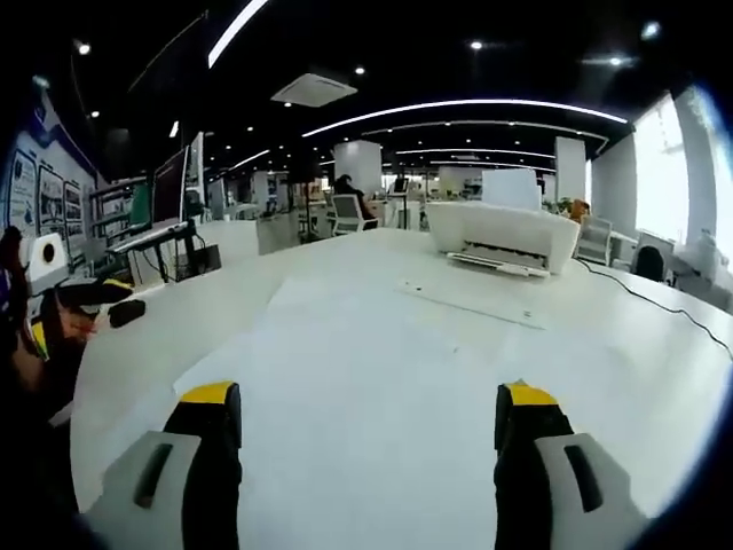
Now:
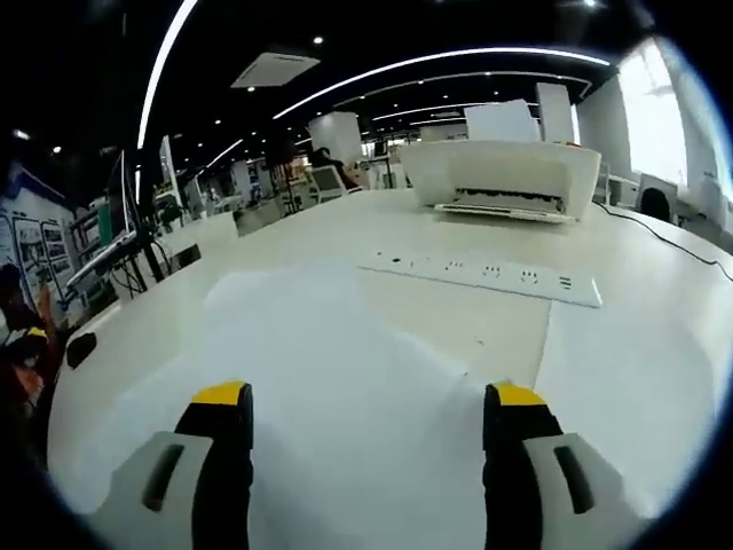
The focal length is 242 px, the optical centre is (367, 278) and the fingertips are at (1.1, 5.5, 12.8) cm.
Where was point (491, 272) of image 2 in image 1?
[482, 304]
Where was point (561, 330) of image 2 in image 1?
[524, 349]
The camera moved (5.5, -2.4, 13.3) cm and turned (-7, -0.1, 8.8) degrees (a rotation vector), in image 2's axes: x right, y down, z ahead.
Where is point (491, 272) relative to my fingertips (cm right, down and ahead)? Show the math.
Same point in image 1: (482, 304)
Lens distortion: too large to triangulate
Depth by eye ≈ 22.8 cm
Right of the camera ≈ 13.0 cm
Down from the camera ≈ -0.7 cm
Offset = (right, down, depth) - fingertips = (13.0, -0.7, 22.8) - (1.1, 5.5, 12.8) = (11.9, -6.2, 10.0) cm
Is that point where the fingertips would close? no
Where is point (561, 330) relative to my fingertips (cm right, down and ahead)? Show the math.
Same point in image 1: (524, 349)
Lens distortion: too large to triangulate
Depth by eye ≈ 13.5 cm
Right of the camera ≈ 14.6 cm
Down from the camera ≈ 3.9 cm
Offset = (right, down, depth) - fingertips = (14.6, 3.9, 13.5) - (1.1, 5.5, 12.8) = (13.5, -1.6, 0.7) cm
Is that point where the fingertips would close? no
